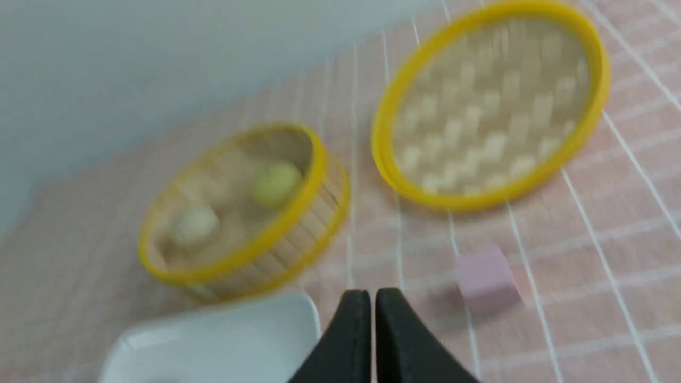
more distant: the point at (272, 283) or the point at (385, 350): the point at (272, 283)
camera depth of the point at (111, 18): 72.7 cm
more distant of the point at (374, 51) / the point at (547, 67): the point at (374, 51)
